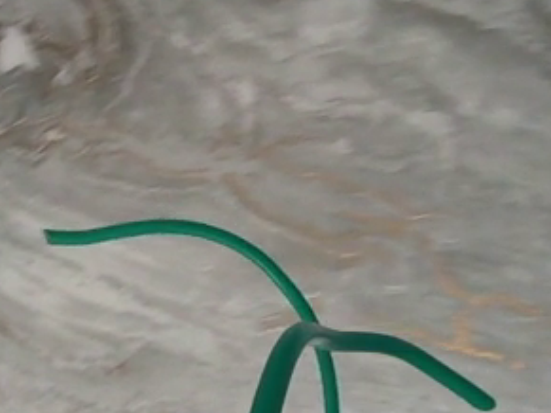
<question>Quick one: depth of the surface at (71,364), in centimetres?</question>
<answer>Depth: 28.6 cm.</answer>
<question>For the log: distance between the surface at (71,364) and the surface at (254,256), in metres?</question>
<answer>Around 0.098 m.</answer>
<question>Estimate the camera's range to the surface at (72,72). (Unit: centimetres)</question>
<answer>It's about 26.8 cm away.</answer>
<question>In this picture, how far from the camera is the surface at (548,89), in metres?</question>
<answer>0.193 m or so.</answer>
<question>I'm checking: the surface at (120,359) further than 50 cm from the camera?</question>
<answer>no</answer>
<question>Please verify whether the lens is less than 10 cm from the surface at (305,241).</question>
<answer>no</answer>
